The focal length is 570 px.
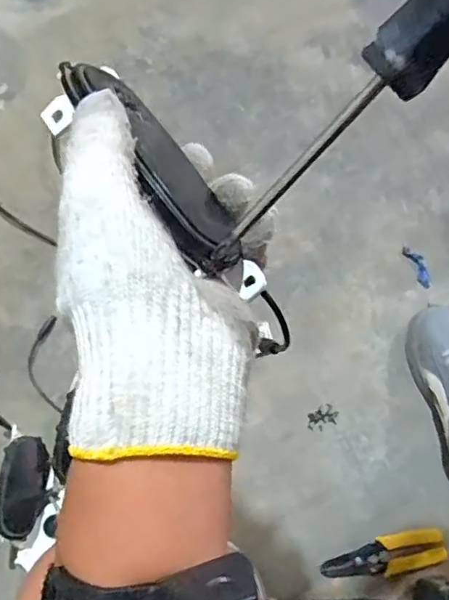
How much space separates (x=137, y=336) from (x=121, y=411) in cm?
2.7

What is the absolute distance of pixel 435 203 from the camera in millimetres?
875

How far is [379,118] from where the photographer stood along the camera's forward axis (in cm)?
91.7

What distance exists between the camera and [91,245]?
218mm

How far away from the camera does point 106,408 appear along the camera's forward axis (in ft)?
0.68

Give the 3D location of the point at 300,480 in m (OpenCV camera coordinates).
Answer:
(0.107, 0.254, 0.786)

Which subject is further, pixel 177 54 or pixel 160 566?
pixel 177 54

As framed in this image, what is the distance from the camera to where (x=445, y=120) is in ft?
3.05

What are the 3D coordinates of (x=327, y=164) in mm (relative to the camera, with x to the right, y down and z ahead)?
(160, -207, 897)

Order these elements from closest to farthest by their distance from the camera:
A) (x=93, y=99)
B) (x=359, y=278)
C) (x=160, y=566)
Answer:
(x=160, y=566) < (x=93, y=99) < (x=359, y=278)

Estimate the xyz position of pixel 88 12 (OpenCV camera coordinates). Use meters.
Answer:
(-0.222, -0.471, 1.009)

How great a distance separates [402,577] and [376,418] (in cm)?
21.1

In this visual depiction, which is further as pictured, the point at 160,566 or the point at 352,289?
the point at 352,289

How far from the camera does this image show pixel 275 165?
91.0 cm

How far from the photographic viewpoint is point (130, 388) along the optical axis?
20.7 cm

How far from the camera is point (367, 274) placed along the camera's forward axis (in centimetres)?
85.7

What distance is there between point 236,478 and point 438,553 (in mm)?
290

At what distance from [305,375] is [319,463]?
126 mm

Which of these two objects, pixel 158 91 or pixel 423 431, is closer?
pixel 423 431

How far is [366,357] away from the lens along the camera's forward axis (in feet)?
2.69

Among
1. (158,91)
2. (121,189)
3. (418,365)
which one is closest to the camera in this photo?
(121,189)

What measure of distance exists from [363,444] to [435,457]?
101 millimetres

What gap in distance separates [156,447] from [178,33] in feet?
3.02
